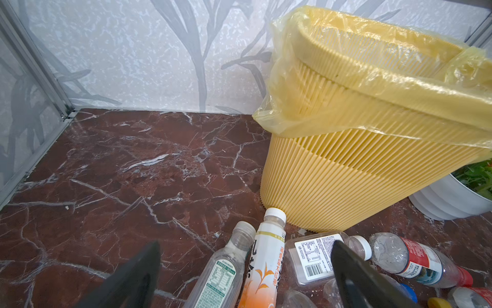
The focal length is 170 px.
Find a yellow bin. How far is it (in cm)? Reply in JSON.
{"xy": [375, 112], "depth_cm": 15.0}
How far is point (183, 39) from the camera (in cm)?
44.0
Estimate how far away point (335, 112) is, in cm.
16.4
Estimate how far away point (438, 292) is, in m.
0.319
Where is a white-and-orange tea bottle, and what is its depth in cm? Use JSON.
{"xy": [258, 296], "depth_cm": 23.1}
